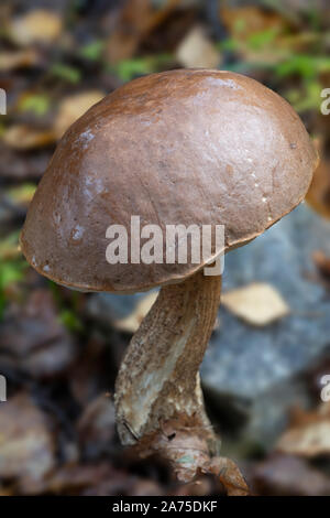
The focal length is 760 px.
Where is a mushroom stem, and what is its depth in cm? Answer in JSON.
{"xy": [168, 360], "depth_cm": 25.1}
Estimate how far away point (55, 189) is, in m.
0.222
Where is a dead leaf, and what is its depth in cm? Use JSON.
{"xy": [255, 303], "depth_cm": 32.5}
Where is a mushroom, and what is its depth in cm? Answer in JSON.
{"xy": [166, 185], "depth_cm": 20.8}
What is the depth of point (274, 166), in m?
0.213
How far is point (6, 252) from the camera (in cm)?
38.1
